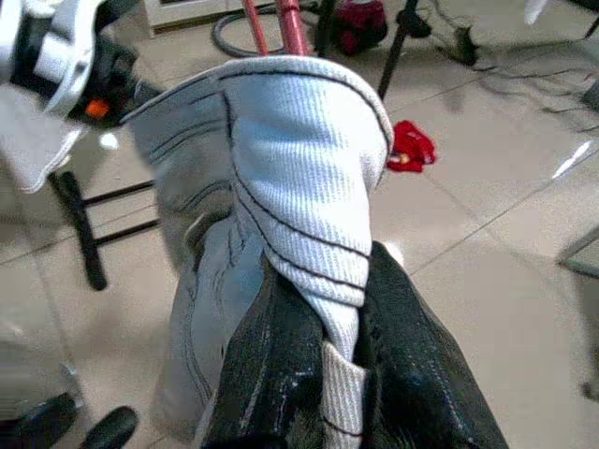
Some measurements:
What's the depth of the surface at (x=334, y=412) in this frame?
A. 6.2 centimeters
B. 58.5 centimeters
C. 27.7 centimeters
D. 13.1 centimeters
A.
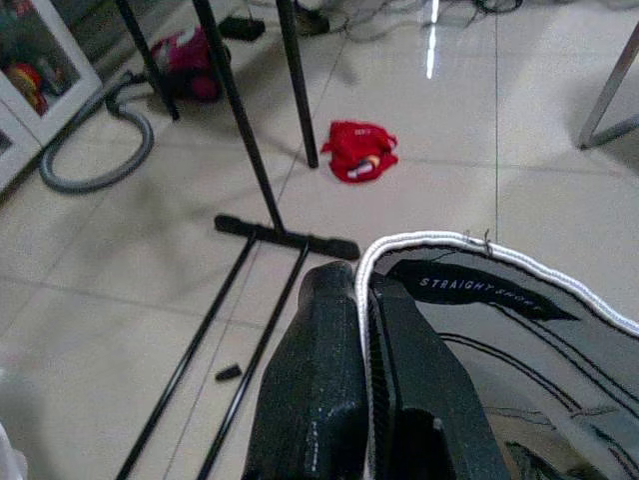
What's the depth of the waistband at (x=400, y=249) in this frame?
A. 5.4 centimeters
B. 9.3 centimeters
B.
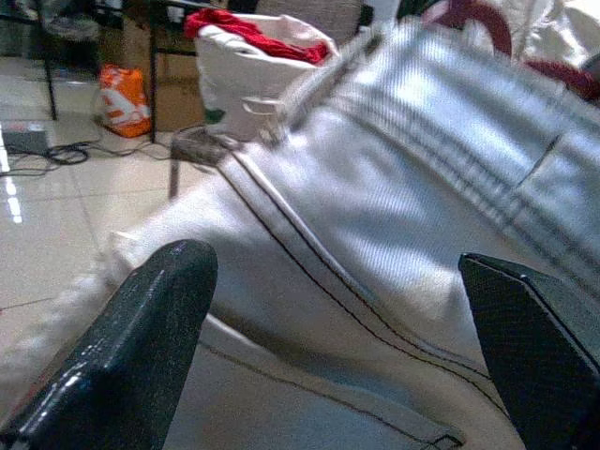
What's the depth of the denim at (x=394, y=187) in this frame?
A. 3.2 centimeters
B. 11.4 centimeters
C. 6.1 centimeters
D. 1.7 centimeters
B.
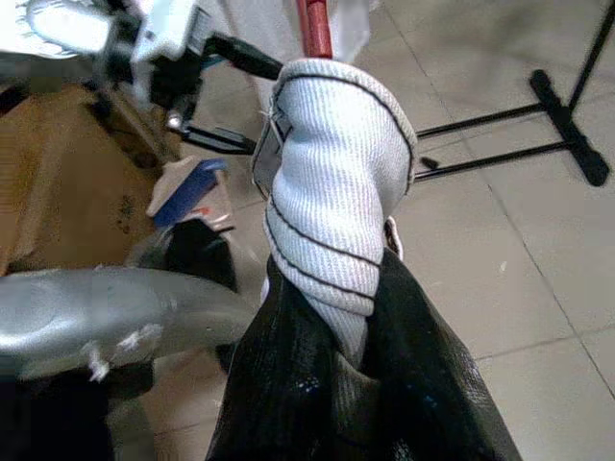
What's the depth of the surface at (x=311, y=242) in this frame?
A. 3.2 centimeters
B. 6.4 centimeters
B.
